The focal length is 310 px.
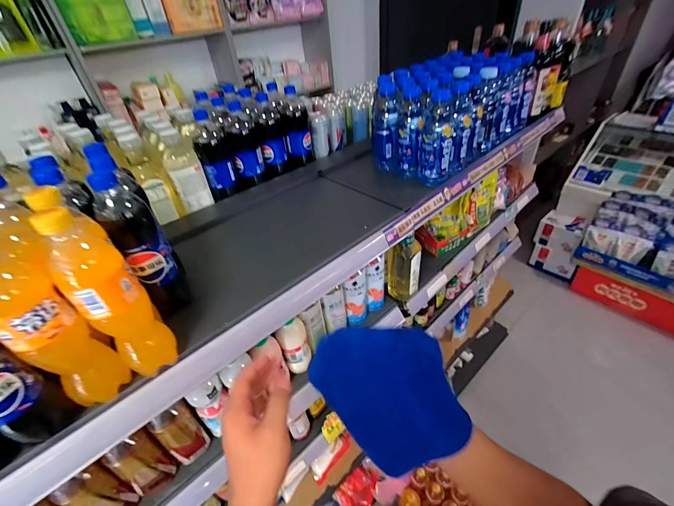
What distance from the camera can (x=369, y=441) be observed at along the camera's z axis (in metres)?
0.38

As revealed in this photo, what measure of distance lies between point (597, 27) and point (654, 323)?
1.79m

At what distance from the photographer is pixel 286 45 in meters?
2.12

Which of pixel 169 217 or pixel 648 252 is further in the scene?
pixel 648 252

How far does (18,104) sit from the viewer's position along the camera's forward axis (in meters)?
1.36

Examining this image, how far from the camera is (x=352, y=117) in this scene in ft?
3.38

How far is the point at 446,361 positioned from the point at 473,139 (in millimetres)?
966

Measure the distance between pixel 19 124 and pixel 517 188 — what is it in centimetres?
210.6

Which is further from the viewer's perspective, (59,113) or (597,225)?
(597,225)

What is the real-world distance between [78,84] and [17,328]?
5.467 ft

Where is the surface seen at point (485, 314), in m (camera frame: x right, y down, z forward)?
(0.692, 0.286, 1.468)

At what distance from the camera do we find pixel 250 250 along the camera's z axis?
2.594 feet

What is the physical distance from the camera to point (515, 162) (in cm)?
118.6

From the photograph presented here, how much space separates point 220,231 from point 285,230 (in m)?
0.16

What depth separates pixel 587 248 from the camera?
1853mm

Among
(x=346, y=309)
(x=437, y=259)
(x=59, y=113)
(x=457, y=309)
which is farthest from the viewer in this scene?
(x=59, y=113)

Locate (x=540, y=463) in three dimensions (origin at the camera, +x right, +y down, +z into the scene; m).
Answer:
(1.118, 1.157, 1.735)

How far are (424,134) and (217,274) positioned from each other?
575mm

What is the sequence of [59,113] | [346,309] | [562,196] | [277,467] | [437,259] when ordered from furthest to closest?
[562,196] → [59,113] → [437,259] → [346,309] → [277,467]

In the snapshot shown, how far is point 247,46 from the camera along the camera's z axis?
6.446ft

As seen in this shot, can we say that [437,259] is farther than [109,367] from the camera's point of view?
Yes

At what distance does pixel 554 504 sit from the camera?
1.177ft

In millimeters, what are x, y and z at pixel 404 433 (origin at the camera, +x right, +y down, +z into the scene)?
(83, 223, 388)
